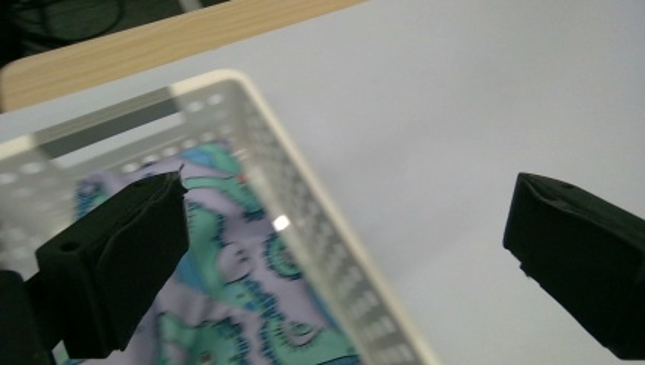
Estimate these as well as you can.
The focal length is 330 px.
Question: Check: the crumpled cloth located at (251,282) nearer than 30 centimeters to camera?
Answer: Yes.

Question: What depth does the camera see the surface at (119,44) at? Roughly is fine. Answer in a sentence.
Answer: The surface at (119,44) lies at roughly 35 centimeters from the camera.

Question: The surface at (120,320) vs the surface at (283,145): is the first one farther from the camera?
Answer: No.

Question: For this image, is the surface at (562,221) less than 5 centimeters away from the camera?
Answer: No.

